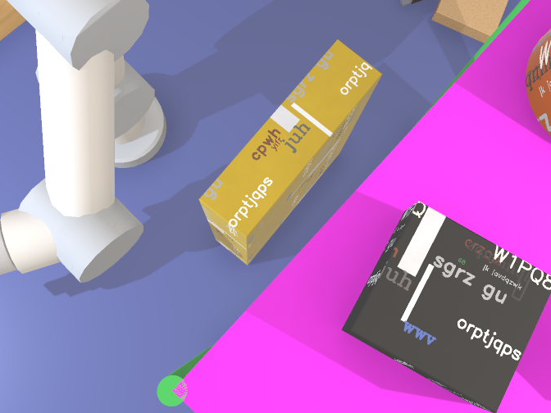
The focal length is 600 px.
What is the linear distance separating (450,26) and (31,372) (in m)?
0.745

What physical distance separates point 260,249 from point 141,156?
0.649 feet

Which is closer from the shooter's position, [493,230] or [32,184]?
[493,230]

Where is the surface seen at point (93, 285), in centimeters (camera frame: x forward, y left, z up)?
(79.0, 23.6, -10.3)

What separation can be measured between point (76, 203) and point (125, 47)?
0.520 feet

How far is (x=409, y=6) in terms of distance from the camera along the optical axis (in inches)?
34.82

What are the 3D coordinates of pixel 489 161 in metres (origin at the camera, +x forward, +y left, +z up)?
(0.334, -0.122, 0.025)

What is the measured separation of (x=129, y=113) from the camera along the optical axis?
68.2 cm

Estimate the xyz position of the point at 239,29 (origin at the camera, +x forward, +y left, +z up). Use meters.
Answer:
(0.865, 0.052, 0.255)

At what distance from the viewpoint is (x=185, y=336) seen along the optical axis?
2.569ft

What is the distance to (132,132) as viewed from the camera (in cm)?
76.9

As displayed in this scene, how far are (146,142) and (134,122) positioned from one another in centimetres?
8.2

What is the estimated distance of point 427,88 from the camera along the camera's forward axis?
861 mm

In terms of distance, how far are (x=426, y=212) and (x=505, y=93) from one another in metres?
0.101

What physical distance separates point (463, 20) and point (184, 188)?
467mm

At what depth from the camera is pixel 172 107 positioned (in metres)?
0.839

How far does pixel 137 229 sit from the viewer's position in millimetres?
640

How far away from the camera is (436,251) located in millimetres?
293

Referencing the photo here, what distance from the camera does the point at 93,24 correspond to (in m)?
0.493
